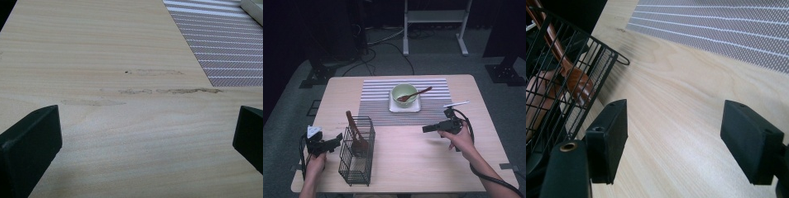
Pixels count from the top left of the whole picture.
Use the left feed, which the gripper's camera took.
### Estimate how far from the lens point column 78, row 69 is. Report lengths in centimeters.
It's roughly 16.5 cm from the lens.

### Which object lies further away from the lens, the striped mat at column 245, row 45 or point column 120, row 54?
The striped mat at column 245, row 45 is farther.

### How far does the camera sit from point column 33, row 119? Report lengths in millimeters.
It's 71 mm away.

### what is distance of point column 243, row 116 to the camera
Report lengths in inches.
The camera is 3.2 in from point column 243, row 116.

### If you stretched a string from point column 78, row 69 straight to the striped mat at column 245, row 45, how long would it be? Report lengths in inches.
It's about 8.5 in.

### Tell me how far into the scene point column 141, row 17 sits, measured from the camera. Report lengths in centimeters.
24.3 cm or so.

